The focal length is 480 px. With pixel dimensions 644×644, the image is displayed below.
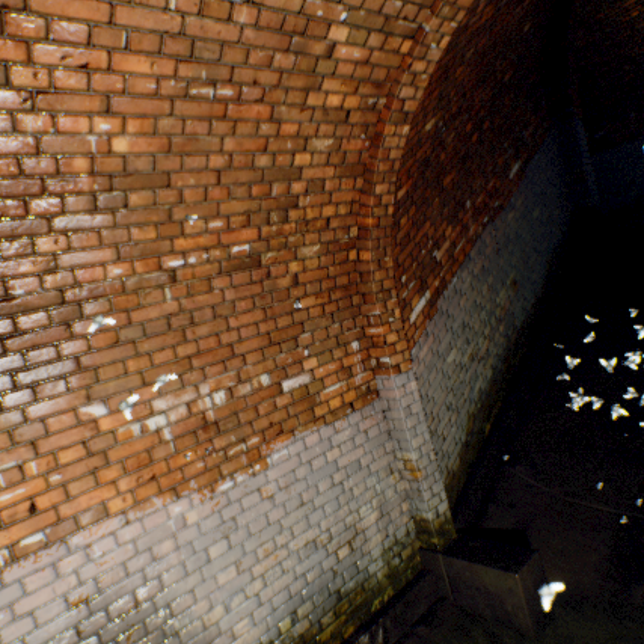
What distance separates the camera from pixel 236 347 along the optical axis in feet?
10.8

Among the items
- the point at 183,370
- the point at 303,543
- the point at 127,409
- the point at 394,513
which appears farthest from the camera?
the point at 394,513

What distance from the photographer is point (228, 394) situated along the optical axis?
3232mm

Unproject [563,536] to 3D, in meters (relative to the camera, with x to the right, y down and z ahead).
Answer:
(2.13, 1.89, 4.13)

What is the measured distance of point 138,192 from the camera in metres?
2.61

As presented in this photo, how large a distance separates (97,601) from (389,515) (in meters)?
2.31

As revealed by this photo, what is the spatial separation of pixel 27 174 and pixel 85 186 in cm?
25

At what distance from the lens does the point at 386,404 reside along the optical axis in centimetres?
408

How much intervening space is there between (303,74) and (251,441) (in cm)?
232

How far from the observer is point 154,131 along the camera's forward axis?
8.22 ft

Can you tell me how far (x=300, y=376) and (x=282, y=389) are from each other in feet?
0.63

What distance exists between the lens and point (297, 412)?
358 cm

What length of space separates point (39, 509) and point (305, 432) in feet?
5.76

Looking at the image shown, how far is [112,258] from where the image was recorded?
8.70 feet

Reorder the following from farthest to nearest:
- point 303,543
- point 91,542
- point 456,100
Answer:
point 456,100, point 303,543, point 91,542

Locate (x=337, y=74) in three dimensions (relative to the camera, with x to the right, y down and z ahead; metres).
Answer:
(0.09, -1.48, 2.99)

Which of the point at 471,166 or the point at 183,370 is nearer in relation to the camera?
the point at 183,370

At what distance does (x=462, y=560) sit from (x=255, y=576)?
171 centimetres

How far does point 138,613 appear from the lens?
2705 mm

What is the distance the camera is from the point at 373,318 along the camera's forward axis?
3.97 metres

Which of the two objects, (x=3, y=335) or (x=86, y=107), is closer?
(x=86, y=107)

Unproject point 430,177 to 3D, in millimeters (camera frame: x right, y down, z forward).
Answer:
(1063, -1401, 4781)

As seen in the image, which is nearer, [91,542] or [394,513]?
[91,542]
